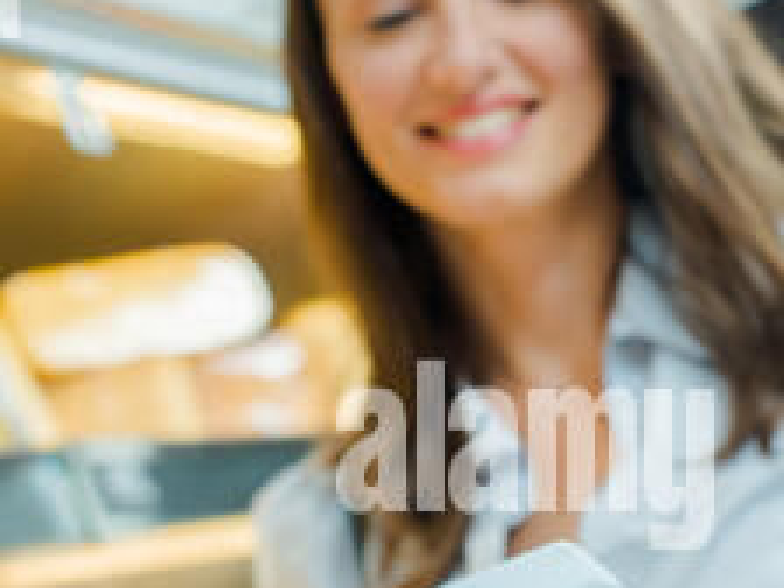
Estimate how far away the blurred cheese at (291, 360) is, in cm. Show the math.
Edge pixels: (194, 370), (367, 369)
Actual span: about 12.8 cm
Span in the image = sqrt((367 - 194)^2 + (370 - 369)^2) = 173 px
Focal length: about 1350 px
Depth = focal length * actual span / span in the image = 1350 * 12.8 / 173 = 99.9 cm
